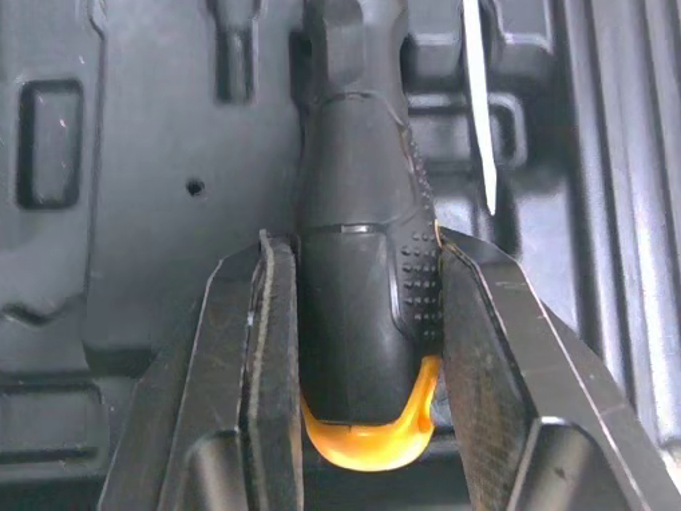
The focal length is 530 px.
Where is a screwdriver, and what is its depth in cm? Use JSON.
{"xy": [365, 216], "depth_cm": 7.9}
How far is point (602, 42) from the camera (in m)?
0.106
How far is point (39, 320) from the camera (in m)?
0.109
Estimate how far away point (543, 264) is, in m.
0.105
